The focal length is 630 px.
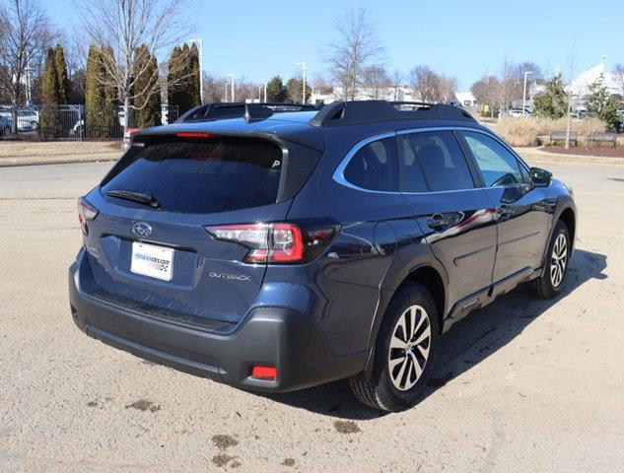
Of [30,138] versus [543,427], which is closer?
[543,427]

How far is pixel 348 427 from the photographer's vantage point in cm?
359

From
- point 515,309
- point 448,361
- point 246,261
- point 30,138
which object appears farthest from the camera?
point 30,138

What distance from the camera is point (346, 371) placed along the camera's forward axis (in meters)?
3.29

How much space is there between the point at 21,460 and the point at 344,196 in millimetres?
2102

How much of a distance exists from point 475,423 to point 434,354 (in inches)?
21.0

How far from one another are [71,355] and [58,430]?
1.07m

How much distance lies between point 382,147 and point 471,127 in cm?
134

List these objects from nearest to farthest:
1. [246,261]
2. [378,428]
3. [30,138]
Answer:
[246,261], [378,428], [30,138]

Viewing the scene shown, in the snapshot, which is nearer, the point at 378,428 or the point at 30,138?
the point at 378,428

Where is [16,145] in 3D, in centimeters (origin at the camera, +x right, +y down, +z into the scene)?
(-1319, -407, 2823)

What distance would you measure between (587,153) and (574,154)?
0.82 metres

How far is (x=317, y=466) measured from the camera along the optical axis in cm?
318

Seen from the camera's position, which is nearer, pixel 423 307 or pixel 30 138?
pixel 423 307

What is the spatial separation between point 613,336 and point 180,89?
3422cm

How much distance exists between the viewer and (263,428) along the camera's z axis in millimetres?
3555

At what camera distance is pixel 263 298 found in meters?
3.00

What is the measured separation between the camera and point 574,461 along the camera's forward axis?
3262mm

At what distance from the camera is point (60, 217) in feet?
32.6

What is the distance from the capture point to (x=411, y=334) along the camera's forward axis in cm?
377

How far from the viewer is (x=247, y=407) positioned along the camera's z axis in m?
3.80

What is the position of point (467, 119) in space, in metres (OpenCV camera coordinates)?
(1.20, -0.90, 4.90)

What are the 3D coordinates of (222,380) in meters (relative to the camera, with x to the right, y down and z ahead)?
(-0.44, 0.71, 3.13)
